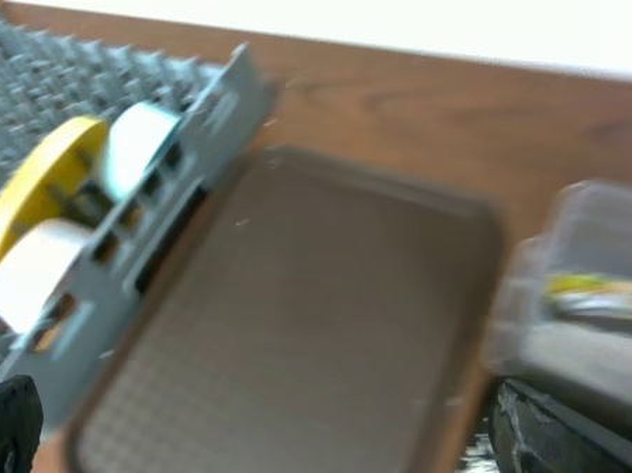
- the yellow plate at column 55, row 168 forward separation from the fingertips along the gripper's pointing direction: 33 cm
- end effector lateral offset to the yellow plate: left by 19 cm
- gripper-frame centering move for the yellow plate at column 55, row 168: left by 19 cm, then down by 3 cm
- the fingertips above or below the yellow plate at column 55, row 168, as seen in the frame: below
